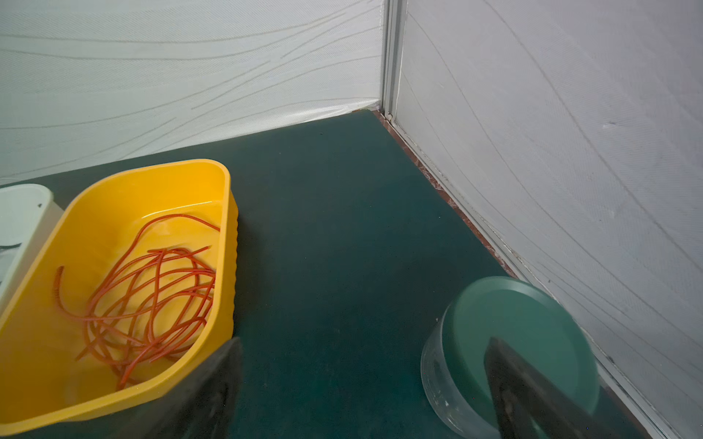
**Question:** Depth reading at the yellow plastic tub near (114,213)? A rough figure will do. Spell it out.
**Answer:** Thirty centimetres

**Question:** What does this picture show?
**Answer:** A yellow tub holding a tangle of thin orange-red strands sits on a dark green surface with a clear, green-lidded container to the right, part of a white tub at the left edge, and white sheeting behind.

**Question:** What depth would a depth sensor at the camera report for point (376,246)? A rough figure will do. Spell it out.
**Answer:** Thirty-one centimetres

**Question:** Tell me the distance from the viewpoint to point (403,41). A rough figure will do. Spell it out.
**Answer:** Forty-six centimetres

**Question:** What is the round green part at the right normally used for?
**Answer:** It is a lid, used to close a container and keep its contents inside.

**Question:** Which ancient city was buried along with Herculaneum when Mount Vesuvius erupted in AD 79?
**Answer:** Pompeii was buried in that eruption.

